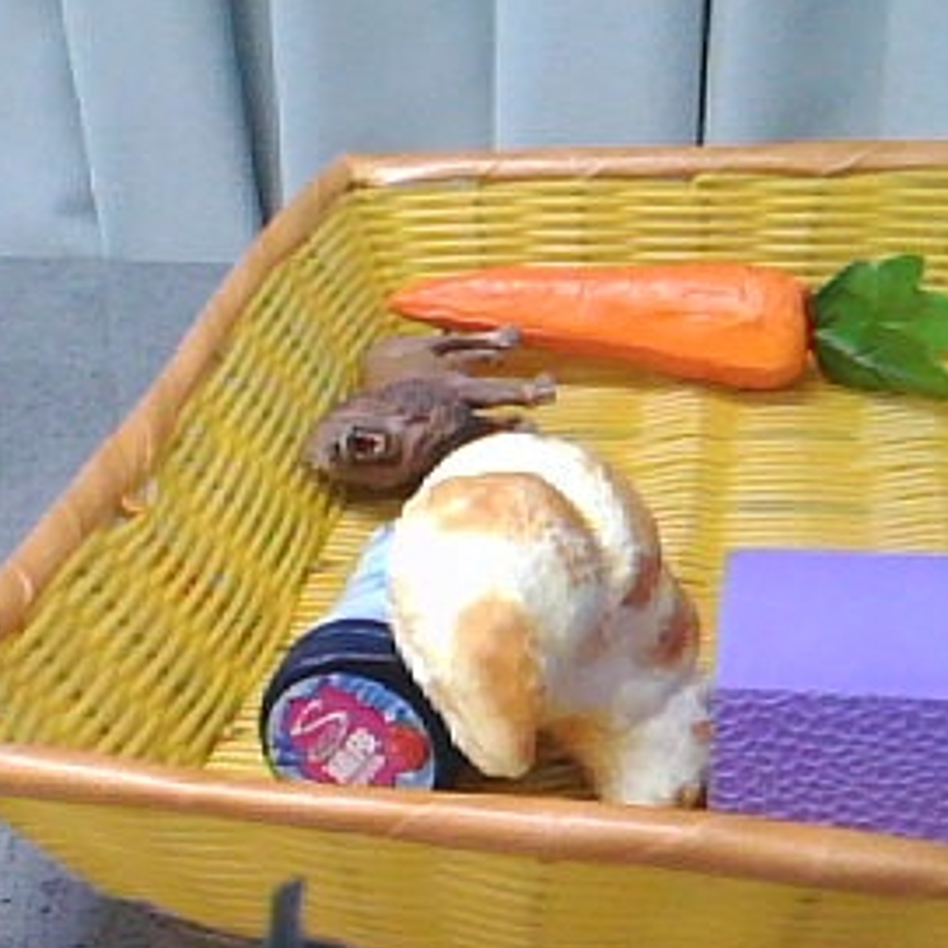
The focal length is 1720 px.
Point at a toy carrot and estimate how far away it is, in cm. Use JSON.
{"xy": [718, 323], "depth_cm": 56.1}
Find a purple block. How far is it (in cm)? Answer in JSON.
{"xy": [883, 676], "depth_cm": 32.5}
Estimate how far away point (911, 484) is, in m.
0.523
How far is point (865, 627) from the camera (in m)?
0.341
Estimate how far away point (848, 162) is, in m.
0.596
